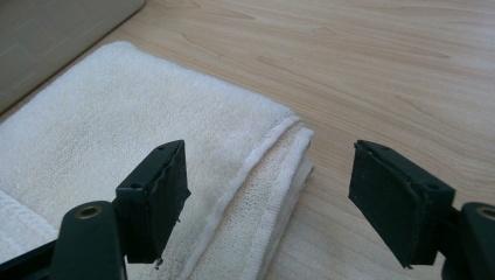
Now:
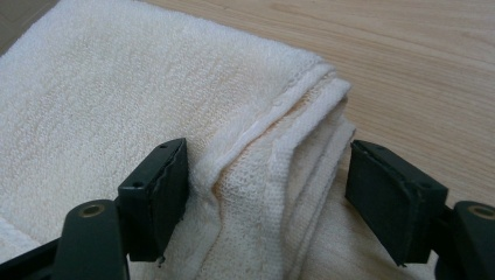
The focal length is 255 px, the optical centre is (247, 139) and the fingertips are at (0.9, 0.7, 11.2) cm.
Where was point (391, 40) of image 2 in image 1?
[347, 96]
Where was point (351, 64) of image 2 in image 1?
[316, 113]
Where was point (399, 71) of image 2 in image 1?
[350, 122]
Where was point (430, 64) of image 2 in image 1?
[372, 118]
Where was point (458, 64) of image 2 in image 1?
[391, 120]
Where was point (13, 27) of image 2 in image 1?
[36, 56]
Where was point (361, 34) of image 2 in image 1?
[325, 89]
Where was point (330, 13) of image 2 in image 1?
[304, 69]
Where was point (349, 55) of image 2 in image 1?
[315, 105]
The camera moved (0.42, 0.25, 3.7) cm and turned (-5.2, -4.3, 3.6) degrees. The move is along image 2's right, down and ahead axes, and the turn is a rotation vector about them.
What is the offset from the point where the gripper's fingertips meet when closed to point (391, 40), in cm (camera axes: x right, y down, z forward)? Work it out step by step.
In image 1: (347, 96)
Lens distortion: small
Without the rotation = (347, 96) rotated by (5.2, 4.3, -3.6) degrees = (368, 63)
Shift in x = 368 - 391 = -23 px
Pixels from centre = 368 - 247 = 121 px
Depth = (focal length × move right - pixels from centre × move ahead) / shift = (255 × 0.42 - 121 × 3.7) / (-23) = (107.1 - 447.7) / (-23) = -340.6 / (-23) = 14.8 cm
Right of the camera ≈ 8.5 cm
Down from the camera ≈ -5.8 cm
Offset = (right, down, depth) - fingertips = (8.5, -5.8, 14.8) - (0.9, 0.7, 11.2) = (7.6, -6.5, 3.6) cm
Between the fingers? no
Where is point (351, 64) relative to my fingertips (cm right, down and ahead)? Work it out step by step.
In image 1: (316, 113)
Lens distortion: small
Without the rotation = (316, 113) rotated by (5.2, 4.3, -3.6) degrees = (336, 83)
Shift in y = 83 - 64 = 19 px
Pixels from centre = 83 - 139 = -56 px
Depth = (focal length × move down - pixels from centre × move ahead) / shift = (255 × 0.25 - (-56) × 3.7) / 19 = (63.75 - (-207.2)) / 19 = 270.95 / 19 = 14.3 cm
Right of the camera = (x - centre x) × depth / focal length = (351 - 247) × 14.3 / 255 = 5.8 cm
Down from the camera = (y - centre y) × depth / focal length = (64 - 139) × 14.3 / 255 = -4.2 cm
Offset = (right, down, depth) - fingertips = (5.8, -4.2, 14.3) - (0.9, 0.7, 11.2) = (4.9, -4.9, 3.1) cm
Between the fingers? no
